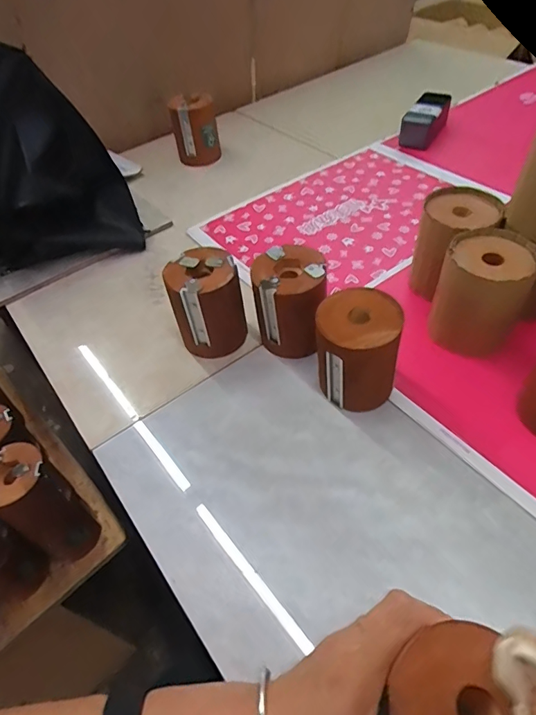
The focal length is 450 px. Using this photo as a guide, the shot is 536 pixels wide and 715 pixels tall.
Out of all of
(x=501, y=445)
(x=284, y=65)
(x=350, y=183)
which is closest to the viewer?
(x=501, y=445)

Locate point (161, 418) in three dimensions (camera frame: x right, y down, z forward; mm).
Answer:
(-114, 64, 481)

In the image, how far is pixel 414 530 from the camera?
14.96 inches

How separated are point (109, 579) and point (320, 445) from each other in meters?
0.823

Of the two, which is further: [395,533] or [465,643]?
[395,533]

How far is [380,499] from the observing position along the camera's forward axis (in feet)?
1.312

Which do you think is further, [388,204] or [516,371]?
[388,204]

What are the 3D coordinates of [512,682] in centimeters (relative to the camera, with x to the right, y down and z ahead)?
(11.7, 15.5, 21.7)

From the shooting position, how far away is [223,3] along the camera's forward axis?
3.023ft

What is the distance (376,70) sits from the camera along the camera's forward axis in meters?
1.000

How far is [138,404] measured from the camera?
49.1cm

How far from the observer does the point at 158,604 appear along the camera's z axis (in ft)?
3.375

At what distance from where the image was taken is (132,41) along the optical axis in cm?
81.9

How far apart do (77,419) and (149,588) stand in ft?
2.360

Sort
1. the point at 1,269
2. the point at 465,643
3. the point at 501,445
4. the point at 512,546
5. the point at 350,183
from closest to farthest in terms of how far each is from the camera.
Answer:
the point at 465,643, the point at 512,546, the point at 501,445, the point at 1,269, the point at 350,183

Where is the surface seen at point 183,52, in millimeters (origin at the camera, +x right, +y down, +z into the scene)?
(-169, -613, 910)

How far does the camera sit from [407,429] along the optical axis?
0.449 m

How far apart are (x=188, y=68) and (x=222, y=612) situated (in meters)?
0.994

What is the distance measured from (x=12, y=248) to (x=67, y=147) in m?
0.156

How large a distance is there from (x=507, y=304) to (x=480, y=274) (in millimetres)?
43

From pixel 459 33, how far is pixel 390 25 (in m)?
0.774

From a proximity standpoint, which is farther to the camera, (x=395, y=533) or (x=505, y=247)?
(x=505, y=247)

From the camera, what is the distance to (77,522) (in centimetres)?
62.1
